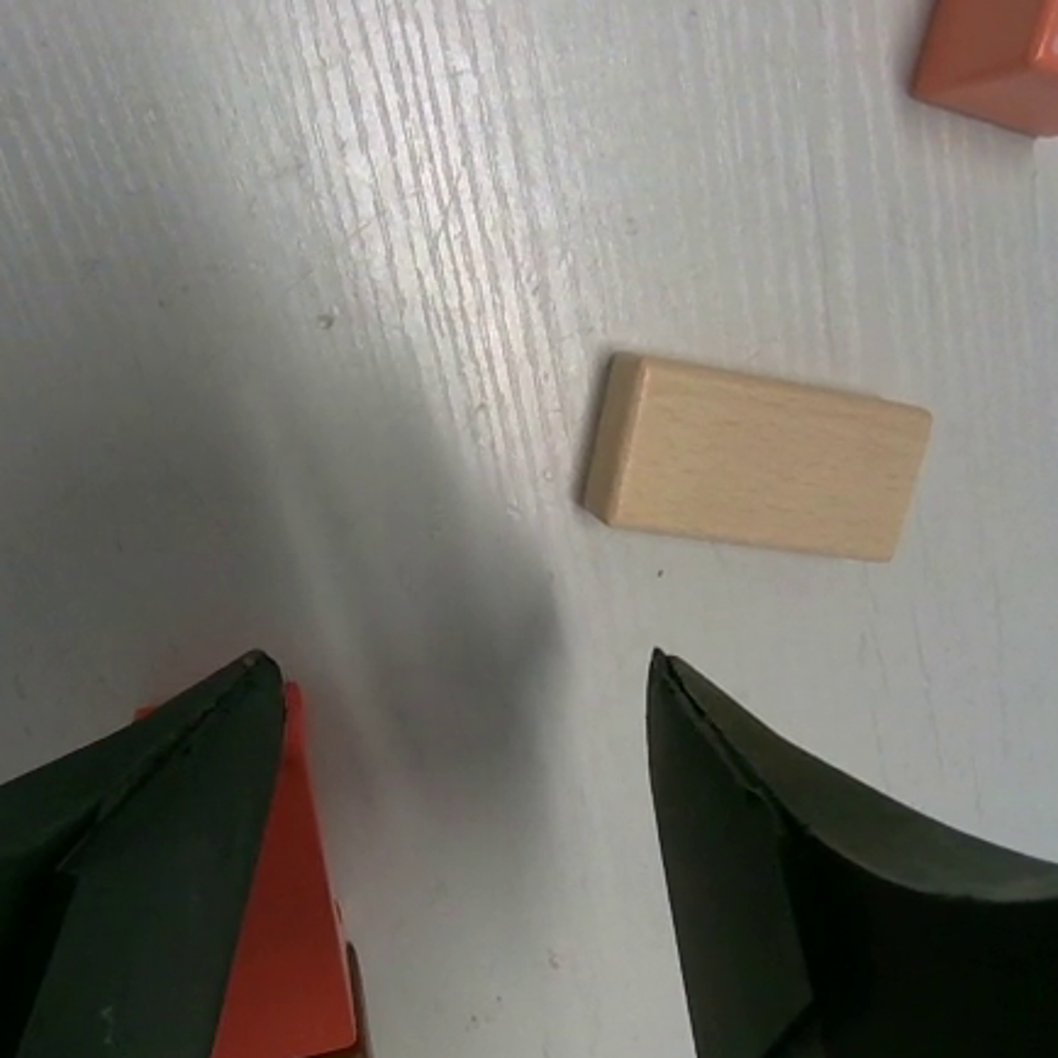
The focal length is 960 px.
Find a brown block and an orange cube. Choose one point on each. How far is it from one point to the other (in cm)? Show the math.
Brown block: pixel (705, 454), depth ≈ 16.6 cm
Orange cube: pixel (1034, 52), depth ≈ 14.4 cm
Offset across the image ≈ 7.4 cm
Depth offset = 16.6 − 14.4 = 2.2 cm
Total distance = √(offset across the image² + depth offset²) = √(7.4² + 2.2²) = 7.7 cm
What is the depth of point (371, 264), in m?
0.16
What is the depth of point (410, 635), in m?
0.18
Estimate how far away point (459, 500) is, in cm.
17.4
